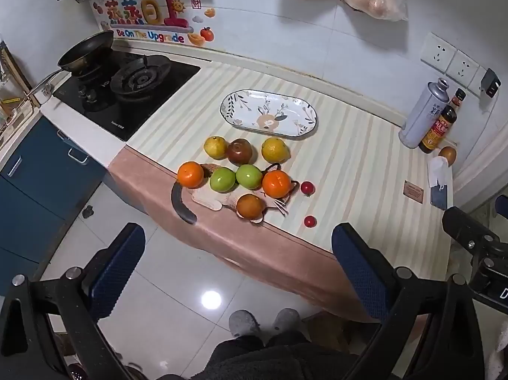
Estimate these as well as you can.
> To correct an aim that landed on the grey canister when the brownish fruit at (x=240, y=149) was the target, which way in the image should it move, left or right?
left
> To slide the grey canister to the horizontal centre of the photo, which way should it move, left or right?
left
